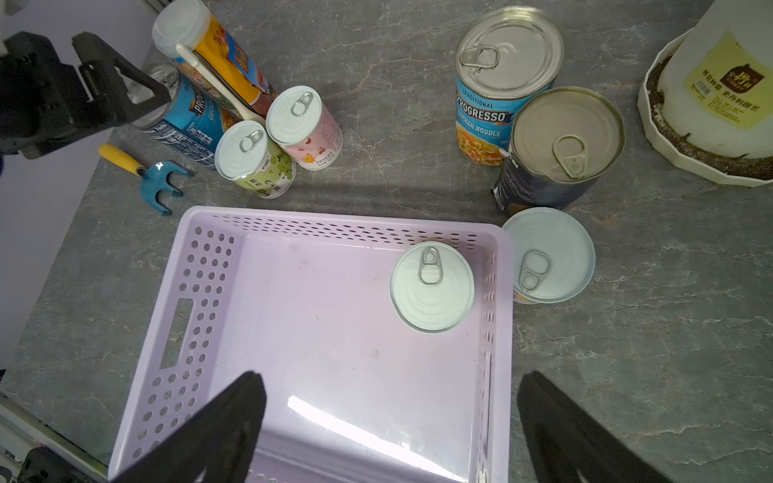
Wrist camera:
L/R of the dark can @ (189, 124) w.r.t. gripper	left
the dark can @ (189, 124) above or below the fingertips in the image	above
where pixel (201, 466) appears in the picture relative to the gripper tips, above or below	below
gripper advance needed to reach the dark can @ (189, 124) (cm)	28
